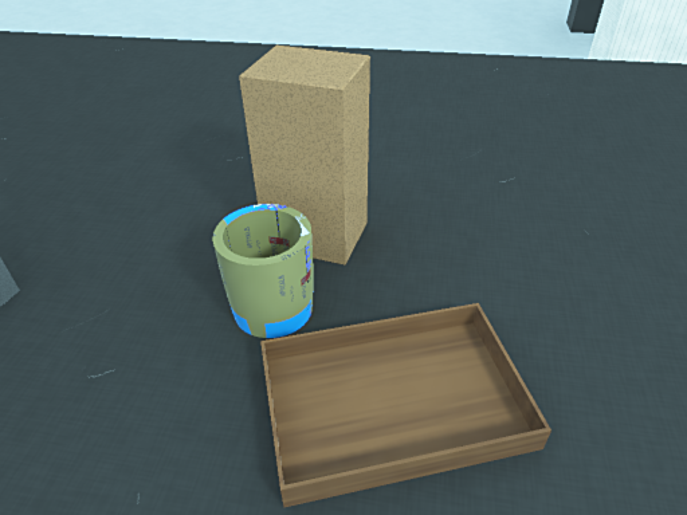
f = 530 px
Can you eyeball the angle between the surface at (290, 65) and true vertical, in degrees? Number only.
90
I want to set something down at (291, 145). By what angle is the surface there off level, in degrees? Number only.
90
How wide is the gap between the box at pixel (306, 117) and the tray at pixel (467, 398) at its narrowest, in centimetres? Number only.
6.1
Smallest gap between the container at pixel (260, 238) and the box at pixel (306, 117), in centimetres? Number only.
2.2
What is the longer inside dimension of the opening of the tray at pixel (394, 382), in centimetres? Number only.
11.1
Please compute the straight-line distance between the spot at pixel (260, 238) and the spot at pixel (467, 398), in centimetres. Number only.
13.5
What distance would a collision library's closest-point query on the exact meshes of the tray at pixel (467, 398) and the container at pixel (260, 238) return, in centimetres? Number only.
1.2
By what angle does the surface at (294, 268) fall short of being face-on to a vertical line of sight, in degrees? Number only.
89
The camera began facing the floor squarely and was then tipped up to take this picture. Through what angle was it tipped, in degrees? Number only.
49
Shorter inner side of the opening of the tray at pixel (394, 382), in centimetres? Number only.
7.3
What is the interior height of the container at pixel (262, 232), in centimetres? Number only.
5.1
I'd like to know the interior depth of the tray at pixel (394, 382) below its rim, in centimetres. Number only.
1.4
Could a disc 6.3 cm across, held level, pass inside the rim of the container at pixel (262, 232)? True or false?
False.
